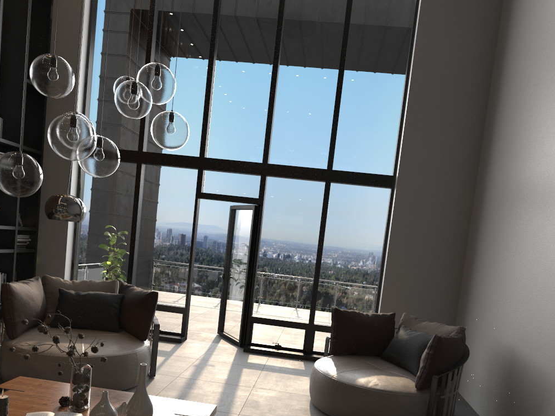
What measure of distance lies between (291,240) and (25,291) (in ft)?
10.9

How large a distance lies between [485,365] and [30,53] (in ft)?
22.2

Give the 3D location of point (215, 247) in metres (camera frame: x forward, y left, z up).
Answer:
(24.39, 3.11, -2.00)

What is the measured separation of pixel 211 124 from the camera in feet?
22.3

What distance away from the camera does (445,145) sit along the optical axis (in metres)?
6.18

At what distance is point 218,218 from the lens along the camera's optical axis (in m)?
24.5

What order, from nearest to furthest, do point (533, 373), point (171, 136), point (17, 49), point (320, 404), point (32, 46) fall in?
1. point (171, 136)
2. point (533, 373)
3. point (320, 404)
4. point (17, 49)
5. point (32, 46)

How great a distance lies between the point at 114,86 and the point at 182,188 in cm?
366

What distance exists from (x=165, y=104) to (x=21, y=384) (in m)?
4.52

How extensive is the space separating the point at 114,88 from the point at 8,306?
236 centimetres

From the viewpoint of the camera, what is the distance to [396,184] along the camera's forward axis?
6254 mm

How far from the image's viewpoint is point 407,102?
20.6 feet

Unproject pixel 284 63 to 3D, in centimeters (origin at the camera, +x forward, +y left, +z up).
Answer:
(674, -9, 187)

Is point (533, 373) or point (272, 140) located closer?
point (533, 373)

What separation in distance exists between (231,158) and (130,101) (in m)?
4.21

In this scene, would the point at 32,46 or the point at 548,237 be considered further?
the point at 32,46

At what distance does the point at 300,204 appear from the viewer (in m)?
6.58

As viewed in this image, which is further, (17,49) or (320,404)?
(17,49)

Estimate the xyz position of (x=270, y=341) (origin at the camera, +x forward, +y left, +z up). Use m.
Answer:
(6.46, 0.10, -1.82)

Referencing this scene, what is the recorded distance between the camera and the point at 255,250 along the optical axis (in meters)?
6.59

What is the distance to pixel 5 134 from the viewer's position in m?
6.27

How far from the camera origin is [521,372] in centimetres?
386

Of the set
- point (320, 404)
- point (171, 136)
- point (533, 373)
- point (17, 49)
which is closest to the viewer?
point (171, 136)
